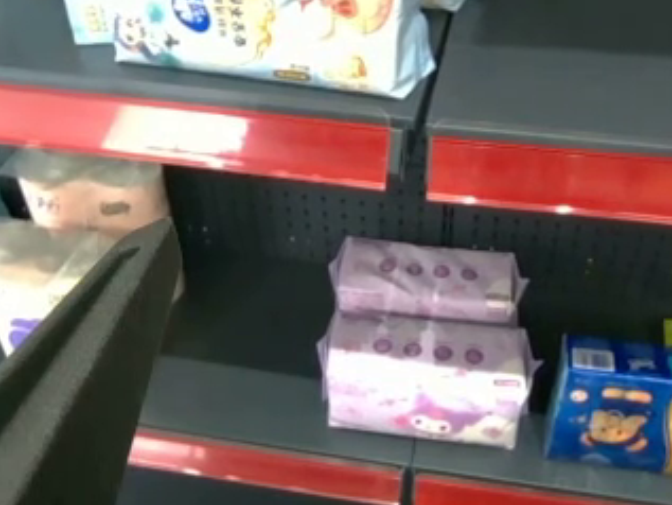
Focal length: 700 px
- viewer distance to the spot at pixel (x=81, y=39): 501mm
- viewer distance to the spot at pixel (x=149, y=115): 450mm
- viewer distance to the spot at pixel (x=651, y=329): 812mm
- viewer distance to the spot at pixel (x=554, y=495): 655mm
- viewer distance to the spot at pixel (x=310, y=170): 436mm
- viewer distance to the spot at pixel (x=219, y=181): 877mm
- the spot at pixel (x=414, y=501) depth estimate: 689mm
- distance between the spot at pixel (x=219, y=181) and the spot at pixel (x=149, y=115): 428mm
